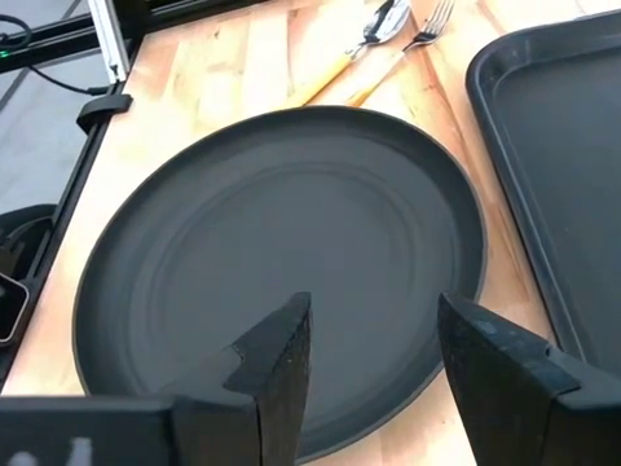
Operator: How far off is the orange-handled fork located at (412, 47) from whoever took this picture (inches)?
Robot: About 15.9 inches
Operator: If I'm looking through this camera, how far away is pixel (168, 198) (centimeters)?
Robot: About 32.3 centimeters
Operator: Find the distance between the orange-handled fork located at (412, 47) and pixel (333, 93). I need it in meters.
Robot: About 0.095 meters
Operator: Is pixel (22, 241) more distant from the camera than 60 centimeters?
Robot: No
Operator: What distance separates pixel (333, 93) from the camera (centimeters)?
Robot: About 39.1 centimeters
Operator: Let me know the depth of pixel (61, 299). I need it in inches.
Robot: About 12.6 inches
